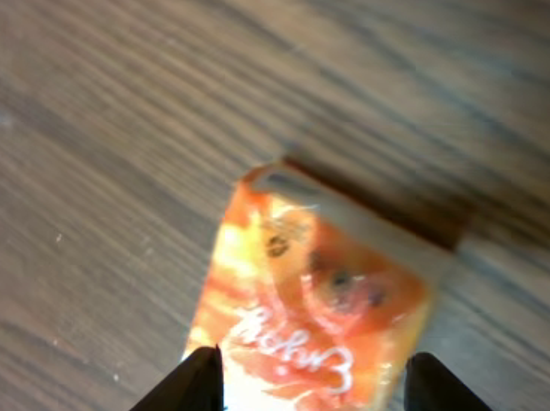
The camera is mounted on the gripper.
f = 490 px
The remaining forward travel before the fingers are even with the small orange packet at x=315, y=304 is 0.020 m.
